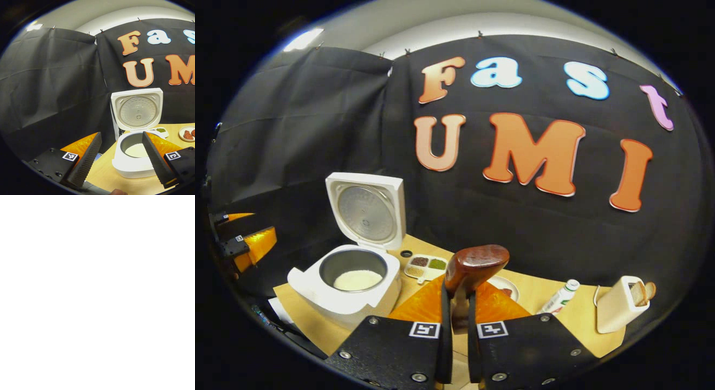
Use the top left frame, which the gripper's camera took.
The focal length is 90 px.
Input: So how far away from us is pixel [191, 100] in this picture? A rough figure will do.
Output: 40 centimetres
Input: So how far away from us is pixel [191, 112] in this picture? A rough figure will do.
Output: 40 centimetres
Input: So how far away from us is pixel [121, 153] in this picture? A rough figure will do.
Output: 29 centimetres
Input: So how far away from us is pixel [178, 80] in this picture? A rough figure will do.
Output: 46 centimetres
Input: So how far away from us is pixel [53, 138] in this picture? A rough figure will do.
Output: 55 centimetres
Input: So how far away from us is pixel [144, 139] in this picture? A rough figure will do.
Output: 11 centimetres
